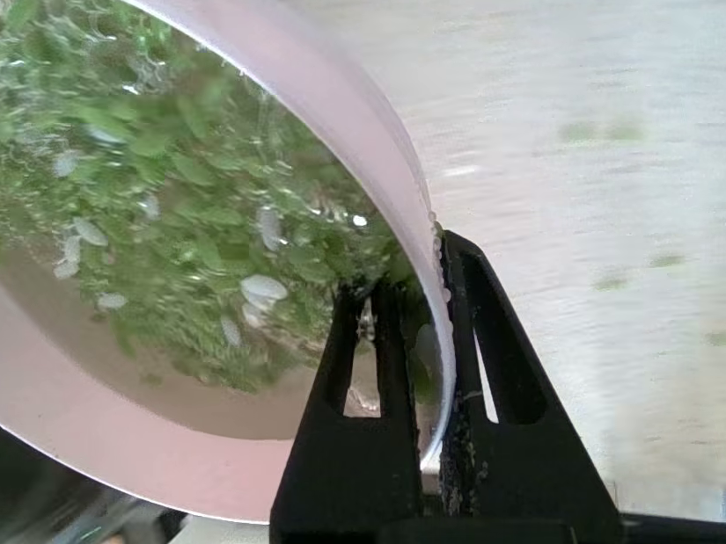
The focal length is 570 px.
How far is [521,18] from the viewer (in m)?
0.246

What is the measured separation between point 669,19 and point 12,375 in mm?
274

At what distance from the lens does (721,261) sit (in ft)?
0.911

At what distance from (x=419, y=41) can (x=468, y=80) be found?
2.9 cm

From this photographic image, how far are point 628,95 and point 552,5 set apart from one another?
0.168 feet

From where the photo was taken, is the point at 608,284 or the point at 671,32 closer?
the point at 671,32

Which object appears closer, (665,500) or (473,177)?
(473,177)

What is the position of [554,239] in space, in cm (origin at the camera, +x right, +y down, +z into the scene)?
(9.8, -1.7, 28.9)

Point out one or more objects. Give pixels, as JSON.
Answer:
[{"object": "pale-pink bowl", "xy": [88, 218]}]

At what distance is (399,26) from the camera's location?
264mm

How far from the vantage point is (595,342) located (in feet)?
1.043

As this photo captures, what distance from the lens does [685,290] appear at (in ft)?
0.946

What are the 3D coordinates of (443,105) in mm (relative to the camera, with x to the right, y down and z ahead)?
(39, -80, 274)

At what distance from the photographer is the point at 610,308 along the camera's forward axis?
12.00 inches

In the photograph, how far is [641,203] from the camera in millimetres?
269

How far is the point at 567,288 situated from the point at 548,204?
51mm

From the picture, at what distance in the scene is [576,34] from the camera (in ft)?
0.794
